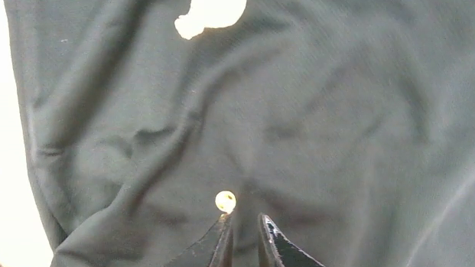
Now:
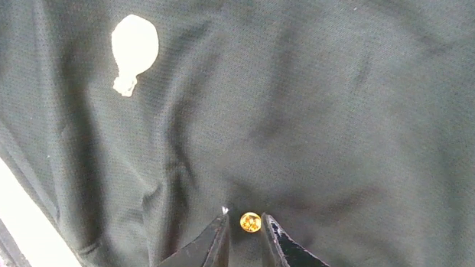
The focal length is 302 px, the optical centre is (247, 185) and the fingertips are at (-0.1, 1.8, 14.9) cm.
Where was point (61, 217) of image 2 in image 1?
[48, 105]
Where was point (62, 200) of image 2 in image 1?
[62, 89]
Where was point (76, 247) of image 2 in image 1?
[40, 142]
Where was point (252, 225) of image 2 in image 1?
[226, 204]
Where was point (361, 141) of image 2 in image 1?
[346, 176]
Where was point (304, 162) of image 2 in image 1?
[297, 172]
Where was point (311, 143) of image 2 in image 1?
[310, 159]
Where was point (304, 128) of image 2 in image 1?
[310, 146]
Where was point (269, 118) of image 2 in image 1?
[291, 124]
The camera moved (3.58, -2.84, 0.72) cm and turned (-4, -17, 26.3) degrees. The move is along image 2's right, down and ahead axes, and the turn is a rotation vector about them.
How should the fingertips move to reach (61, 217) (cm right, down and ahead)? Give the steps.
Same point in image 1: (48, 105)
Lens distortion: small
With the camera's turn undone = (48, 105) rotated by (4, 17, -26.3) degrees = (138, 162)
Disparity in x = 138 - 61 = 77 px
Pixels from centre = 138 - 247 = -109 px
Depth = (focal length * move right - pixels from centre * move ahead) / disparity = (302 * 3.58 - (-109) * 0.72) / 77 = (1081.16 - (-78.48)) / 77 = 1159.64 / 77 = 15.1 cm
Right of the camera = (x - centre x) * depth / focal length = (61 - 247) * 15.1 / 302 = -9.3 cm
Down from the camera = (y - centre y) * depth / focal length = (217 - 185) * 15.1 / 302 = 1.6 cm
Offset = (right, down, depth) - fingertips = (-9.3, 1.6, 15.1) - (-0.1, 1.8, 14.9) = (-9.2, -0.2, 0.2) cm
Between the fingers? no
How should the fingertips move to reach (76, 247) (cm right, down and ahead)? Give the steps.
Same point in image 1: (40, 142)
Lens distortion: small
With the camera's turn undone = (40, 142) rotated by (4, 17, -26.3) degrees = (147, 193)
Disparity in x = 147 - 76 = 71 px
Pixels from centre = 147 - 247 = -100 px
Depth = (focal length * move right - pixels from centre * move ahead) / disparity = (302 * 3.58 - (-100) * 0.72) / 71 = (1081.16 - (-72)) / 71 = 1153.16 / 71 = 16.2 cm
Right of the camera = (x - centre x) * depth / focal length = (76 - 247) * 16.2 / 302 = -9.2 cm
Down from the camera = (y - centre y) * depth / focal length = (247 - 185) * 16.2 / 302 = 3.3 cm
Offset = (right, down, depth) - fingertips = (-9.2, 3.3, 16.2) - (-0.1, 1.8, 14.9) = (-9.1, 1.5, 1.3) cm
Between the fingers? no
